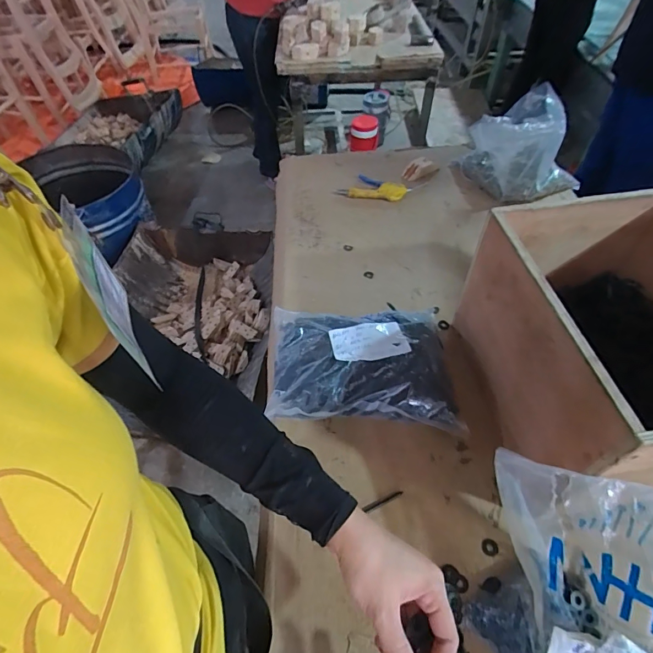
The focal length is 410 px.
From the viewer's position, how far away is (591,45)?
66.79 inches

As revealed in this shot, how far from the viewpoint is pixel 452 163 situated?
0.977 m

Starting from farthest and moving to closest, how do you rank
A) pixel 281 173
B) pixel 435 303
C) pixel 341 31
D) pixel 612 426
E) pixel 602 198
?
pixel 341 31
pixel 281 173
pixel 435 303
pixel 602 198
pixel 612 426

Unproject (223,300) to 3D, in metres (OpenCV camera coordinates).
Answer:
(-0.435, -0.108, 1.714)

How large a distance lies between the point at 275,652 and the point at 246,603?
0.097 m

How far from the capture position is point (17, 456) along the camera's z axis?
16.3 cm

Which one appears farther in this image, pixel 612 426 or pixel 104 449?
pixel 612 426

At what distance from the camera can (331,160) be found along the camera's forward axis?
1.047 meters

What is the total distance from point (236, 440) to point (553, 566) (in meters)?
0.328

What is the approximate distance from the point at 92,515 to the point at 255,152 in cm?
277.5

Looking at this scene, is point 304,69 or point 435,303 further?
point 304,69

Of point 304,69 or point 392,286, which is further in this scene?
point 304,69

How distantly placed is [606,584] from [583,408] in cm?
16.5

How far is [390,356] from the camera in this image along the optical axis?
1.880ft

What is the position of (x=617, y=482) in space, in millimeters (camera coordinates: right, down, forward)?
(269, 144, 376)

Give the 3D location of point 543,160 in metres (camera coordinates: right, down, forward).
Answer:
(0.450, -0.344, 0.842)

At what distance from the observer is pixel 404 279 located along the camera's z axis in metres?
0.769

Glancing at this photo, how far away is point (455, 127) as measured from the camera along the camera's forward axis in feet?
7.848

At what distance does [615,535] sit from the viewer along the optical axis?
0.378 metres

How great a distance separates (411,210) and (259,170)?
69.50 inches

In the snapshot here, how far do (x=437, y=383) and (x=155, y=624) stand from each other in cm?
43.6

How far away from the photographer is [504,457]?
0.426 metres

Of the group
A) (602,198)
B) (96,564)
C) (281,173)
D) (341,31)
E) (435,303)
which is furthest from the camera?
(341,31)
